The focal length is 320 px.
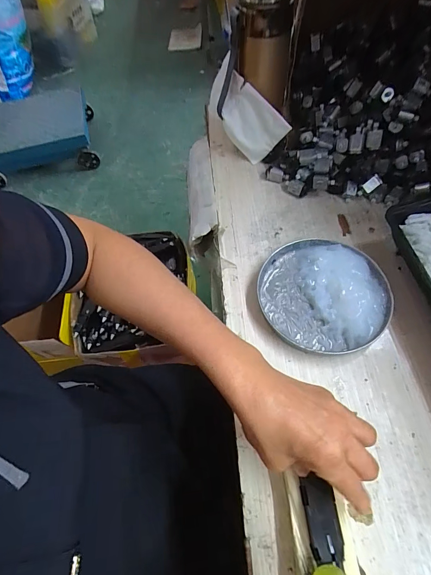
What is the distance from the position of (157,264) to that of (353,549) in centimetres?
29.0

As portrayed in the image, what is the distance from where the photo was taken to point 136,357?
64.2 centimetres

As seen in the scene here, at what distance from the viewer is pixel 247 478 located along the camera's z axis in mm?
291

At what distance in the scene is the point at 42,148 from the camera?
62.33 inches

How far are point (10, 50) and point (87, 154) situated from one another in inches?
39.13

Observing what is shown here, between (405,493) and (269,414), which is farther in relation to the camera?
(405,493)

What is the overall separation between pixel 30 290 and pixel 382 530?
34.0 cm

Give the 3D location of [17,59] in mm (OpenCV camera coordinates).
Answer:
(-1195, -1375, 1941)

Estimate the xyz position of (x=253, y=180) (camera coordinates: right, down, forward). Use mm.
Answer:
(57, -160, 482)

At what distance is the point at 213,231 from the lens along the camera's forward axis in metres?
0.435

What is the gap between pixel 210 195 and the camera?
471 millimetres

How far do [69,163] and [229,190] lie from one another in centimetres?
147.9

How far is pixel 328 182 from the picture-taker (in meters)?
0.430

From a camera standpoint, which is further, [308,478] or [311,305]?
[311,305]

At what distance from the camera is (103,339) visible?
2.244 ft

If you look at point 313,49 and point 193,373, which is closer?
point 193,373

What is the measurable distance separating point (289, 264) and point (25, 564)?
13.78 inches

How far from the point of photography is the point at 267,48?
1.266ft

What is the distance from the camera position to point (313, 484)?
0.853ft

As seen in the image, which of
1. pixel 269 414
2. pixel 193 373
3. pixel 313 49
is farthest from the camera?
pixel 313 49

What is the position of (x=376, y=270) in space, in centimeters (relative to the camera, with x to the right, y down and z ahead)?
(18.7, -2.0, 37.1)

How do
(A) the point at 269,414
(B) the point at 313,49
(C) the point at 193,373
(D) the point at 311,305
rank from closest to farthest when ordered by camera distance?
(A) the point at 269,414 < (D) the point at 311,305 < (C) the point at 193,373 < (B) the point at 313,49

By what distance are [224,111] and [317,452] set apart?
43.2 centimetres
